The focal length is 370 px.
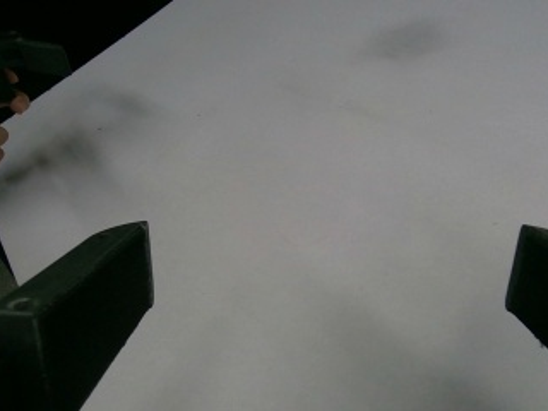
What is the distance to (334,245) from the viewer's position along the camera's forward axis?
0.21 meters

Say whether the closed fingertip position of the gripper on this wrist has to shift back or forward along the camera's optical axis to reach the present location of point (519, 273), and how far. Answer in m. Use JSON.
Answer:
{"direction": "back", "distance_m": 0.026}

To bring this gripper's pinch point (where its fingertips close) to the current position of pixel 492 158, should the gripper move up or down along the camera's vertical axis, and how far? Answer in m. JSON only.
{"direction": "up", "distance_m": 0.035}

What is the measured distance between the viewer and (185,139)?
32.5 cm

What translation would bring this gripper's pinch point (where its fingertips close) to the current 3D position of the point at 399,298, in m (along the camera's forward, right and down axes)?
(0.066, 0.047, 0.037)

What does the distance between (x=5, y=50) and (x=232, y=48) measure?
0.20m

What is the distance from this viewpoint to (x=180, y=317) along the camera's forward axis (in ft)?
0.72

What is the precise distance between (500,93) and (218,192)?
0.646 ft

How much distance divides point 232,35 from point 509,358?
1.277 feet

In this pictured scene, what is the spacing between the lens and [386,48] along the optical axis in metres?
0.29

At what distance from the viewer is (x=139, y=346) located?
0.22 m

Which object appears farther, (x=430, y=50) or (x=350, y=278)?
(x=430, y=50)

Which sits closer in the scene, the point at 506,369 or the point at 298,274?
the point at 506,369

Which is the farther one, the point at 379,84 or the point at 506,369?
the point at 379,84

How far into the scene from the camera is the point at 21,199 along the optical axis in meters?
0.37

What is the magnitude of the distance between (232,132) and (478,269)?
0.21 m

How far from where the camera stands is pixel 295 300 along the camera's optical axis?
0.20m

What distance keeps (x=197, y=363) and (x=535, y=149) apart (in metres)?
0.21

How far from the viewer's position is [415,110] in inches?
9.60

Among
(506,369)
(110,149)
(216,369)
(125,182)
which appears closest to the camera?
(506,369)

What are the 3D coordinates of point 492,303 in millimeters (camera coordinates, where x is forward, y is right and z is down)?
(160, 97, 44)

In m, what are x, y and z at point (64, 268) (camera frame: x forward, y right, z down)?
(0.072, -0.040, 0.012)

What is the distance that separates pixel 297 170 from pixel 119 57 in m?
0.36

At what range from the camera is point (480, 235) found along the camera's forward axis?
0.18 metres

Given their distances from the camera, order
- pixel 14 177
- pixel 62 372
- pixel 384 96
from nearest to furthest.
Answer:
pixel 62 372 → pixel 384 96 → pixel 14 177

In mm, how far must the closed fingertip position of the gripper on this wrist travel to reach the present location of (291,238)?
111

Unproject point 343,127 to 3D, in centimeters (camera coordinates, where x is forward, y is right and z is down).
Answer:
(26.0, 4.9, -5.5)
